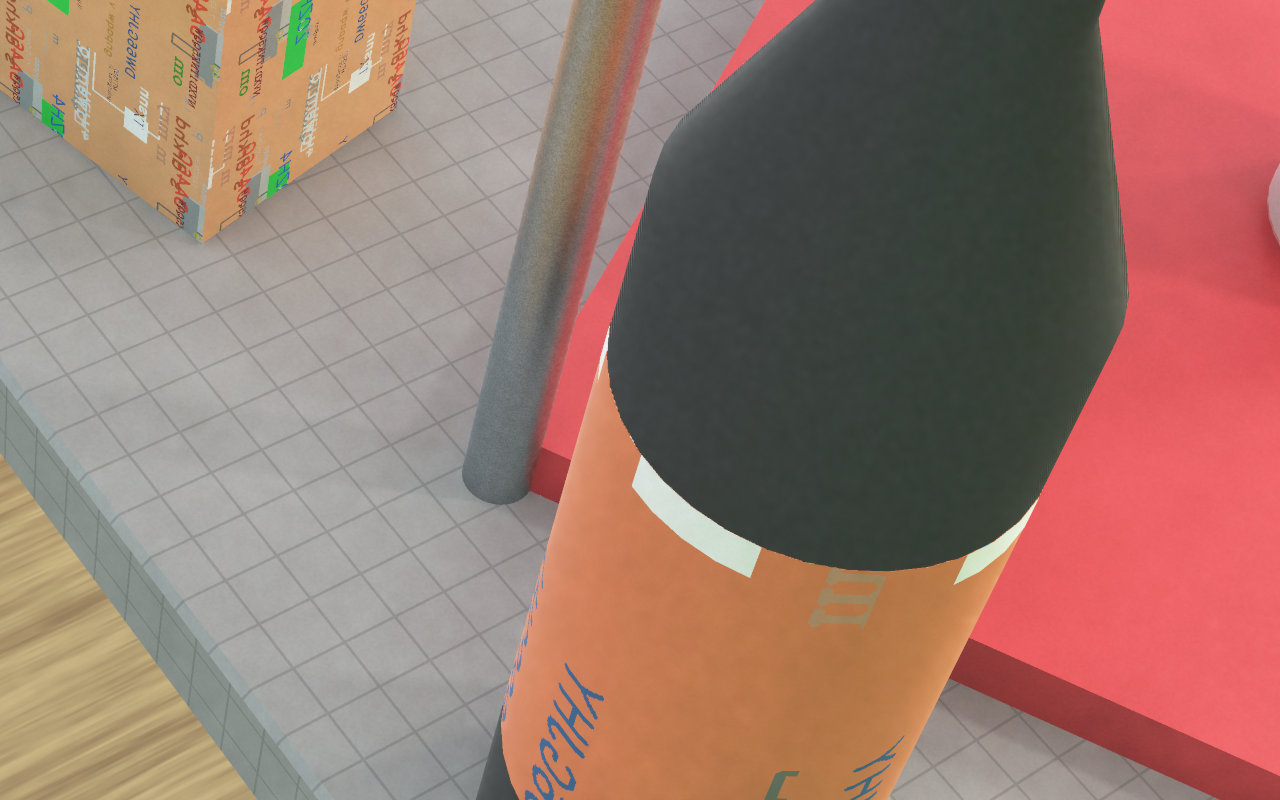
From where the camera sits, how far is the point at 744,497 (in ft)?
1.36

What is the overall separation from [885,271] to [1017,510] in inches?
2.45

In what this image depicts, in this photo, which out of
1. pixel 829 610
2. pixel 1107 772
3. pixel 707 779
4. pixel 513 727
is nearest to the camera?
pixel 829 610

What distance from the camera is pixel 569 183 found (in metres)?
0.53

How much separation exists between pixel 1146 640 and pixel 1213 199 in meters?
0.15

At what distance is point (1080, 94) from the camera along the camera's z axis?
1.247ft

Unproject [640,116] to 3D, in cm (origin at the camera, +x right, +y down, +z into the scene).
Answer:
(0.0, -7.3, 69.7)

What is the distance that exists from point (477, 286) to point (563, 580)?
0.620 ft

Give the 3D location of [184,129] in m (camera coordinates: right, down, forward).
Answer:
(-0.103, -0.061, 0.618)

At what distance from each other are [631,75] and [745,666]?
125mm

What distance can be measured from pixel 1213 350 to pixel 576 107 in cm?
21.4

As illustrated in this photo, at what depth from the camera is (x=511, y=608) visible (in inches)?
23.24

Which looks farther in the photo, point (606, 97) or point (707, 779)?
point (606, 97)

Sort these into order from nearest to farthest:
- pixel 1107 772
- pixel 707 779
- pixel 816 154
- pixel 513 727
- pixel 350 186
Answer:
pixel 816 154 < pixel 707 779 < pixel 513 727 < pixel 1107 772 < pixel 350 186

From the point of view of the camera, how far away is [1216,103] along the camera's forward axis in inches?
28.33

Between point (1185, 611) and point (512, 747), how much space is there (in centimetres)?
17.4

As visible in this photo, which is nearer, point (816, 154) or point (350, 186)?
point (816, 154)

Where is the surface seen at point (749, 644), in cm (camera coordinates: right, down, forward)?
(1.8, 3.9, 43.9)

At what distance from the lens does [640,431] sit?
16.80 inches

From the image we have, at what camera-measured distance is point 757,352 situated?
39.6 cm

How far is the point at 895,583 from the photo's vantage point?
426mm

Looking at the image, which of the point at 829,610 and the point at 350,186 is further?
the point at 350,186

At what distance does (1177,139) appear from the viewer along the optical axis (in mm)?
707
